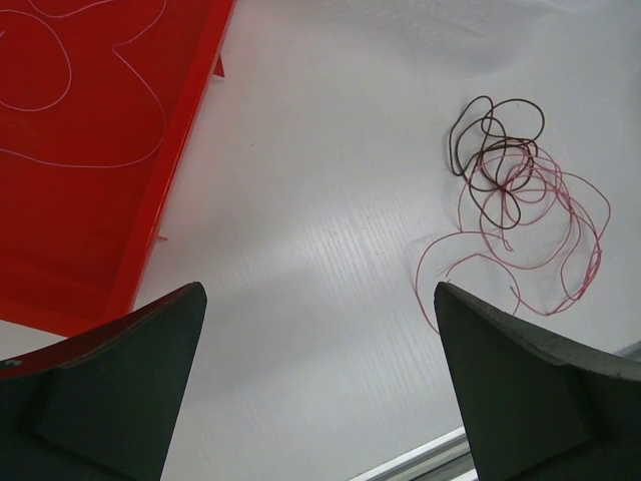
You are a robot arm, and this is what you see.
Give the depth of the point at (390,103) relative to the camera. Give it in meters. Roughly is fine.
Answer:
0.36 metres
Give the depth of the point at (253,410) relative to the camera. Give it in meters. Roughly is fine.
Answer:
0.33 metres
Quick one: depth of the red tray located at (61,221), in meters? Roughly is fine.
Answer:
0.31 metres
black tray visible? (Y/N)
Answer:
N
